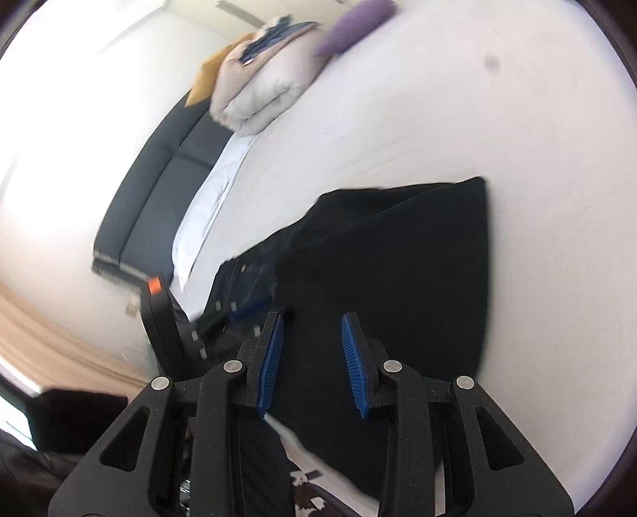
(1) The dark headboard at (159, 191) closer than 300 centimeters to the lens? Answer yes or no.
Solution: Yes.
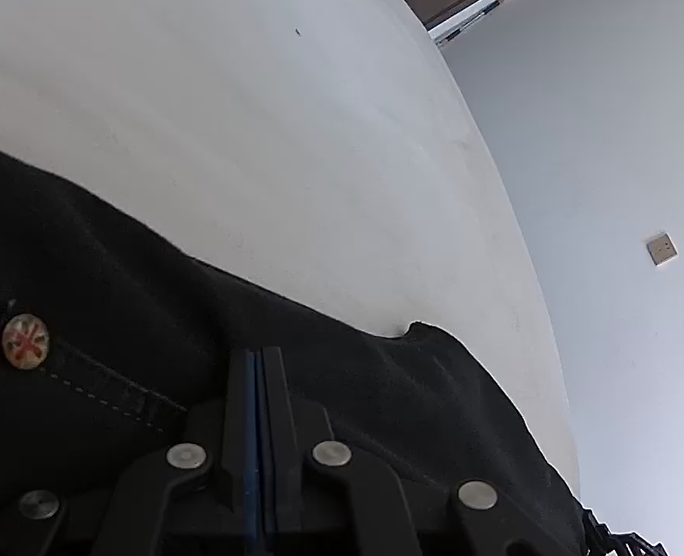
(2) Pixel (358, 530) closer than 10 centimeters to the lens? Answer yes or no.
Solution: Yes.
